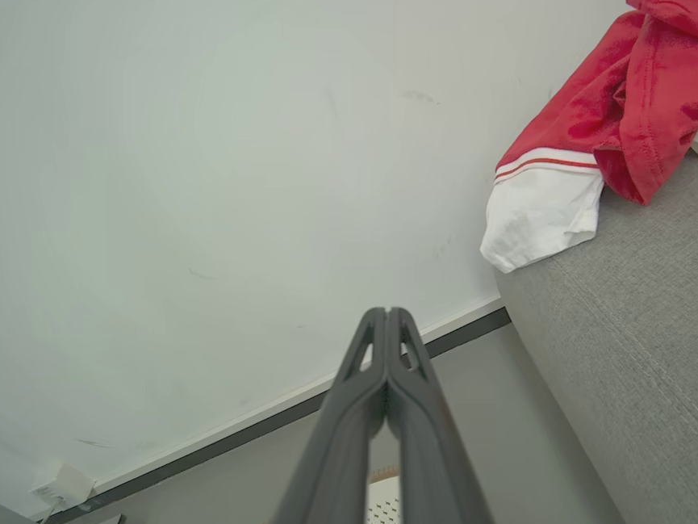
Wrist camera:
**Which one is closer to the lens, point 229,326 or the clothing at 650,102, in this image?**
The clothing at 650,102, by the look of it.

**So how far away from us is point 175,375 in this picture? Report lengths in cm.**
Around 77.3 centimeters.

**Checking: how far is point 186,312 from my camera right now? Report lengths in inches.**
The camera is 27.7 inches from point 186,312.

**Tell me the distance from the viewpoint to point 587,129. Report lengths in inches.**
It's 11.8 inches away.

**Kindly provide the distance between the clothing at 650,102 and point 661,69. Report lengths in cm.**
Around 3.8 centimeters.

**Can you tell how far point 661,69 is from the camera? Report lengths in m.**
Somewhere near 0.258 meters.

